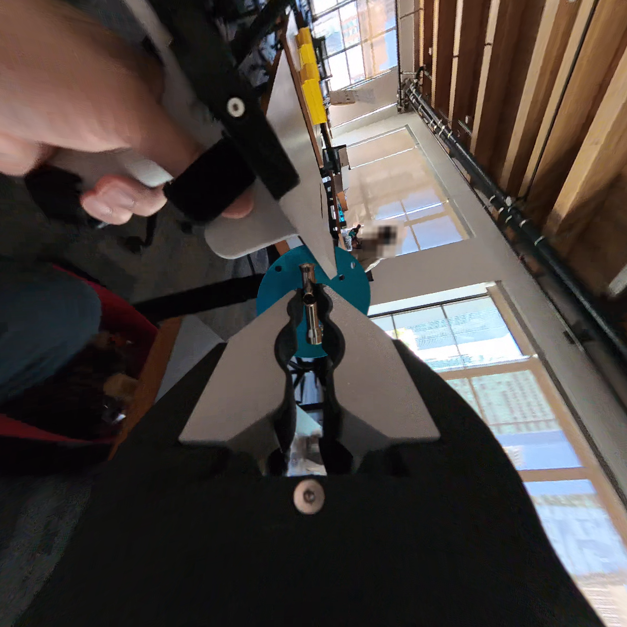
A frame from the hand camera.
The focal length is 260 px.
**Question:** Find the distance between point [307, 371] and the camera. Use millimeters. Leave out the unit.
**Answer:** 2342

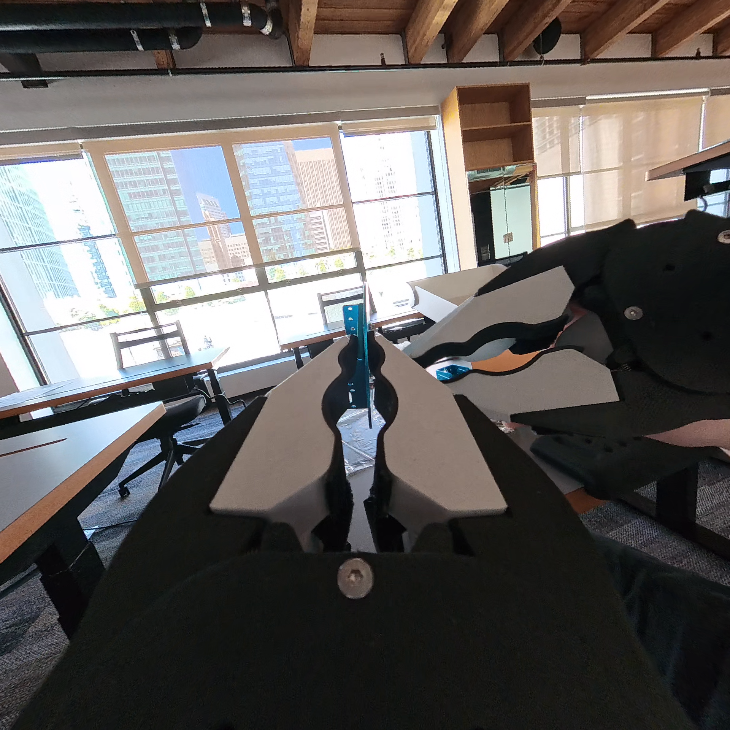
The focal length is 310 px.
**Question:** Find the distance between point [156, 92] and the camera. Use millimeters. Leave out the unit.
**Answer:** 2796

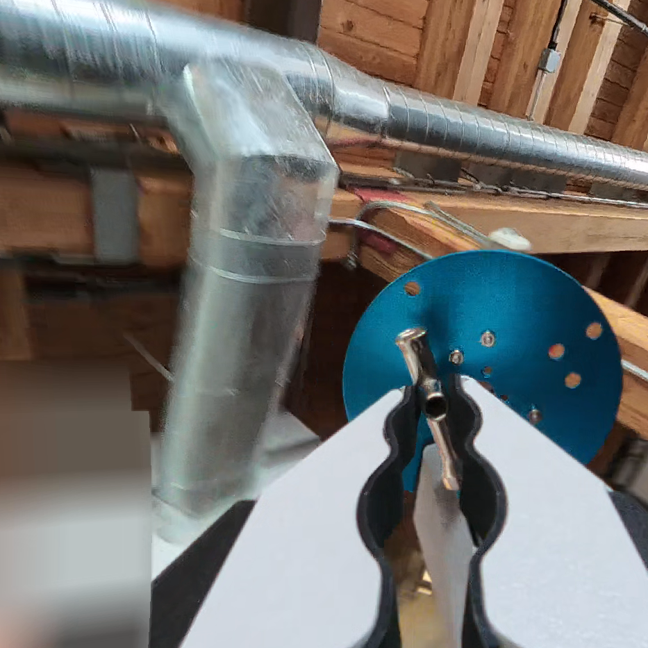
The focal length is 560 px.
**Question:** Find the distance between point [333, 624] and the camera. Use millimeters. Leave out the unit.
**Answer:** 68

